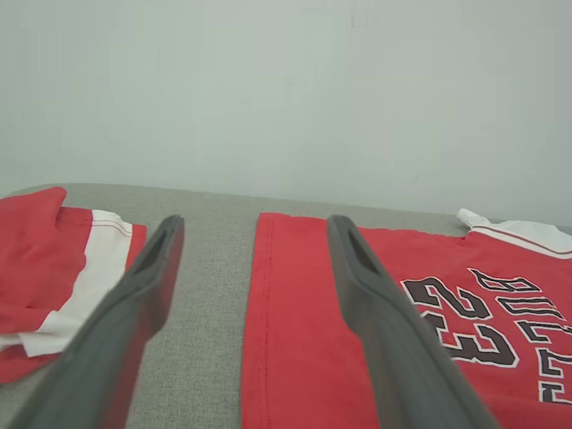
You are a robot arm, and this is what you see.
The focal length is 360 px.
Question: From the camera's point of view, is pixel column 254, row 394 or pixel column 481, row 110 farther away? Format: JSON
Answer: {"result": "pixel column 481, row 110"}

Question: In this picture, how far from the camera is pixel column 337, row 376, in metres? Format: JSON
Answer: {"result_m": 0.253}

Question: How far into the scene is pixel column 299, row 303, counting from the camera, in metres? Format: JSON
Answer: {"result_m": 0.302}

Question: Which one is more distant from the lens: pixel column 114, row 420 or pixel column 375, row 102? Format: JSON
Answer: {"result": "pixel column 375, row 102"}

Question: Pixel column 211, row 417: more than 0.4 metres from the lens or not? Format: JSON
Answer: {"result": false}

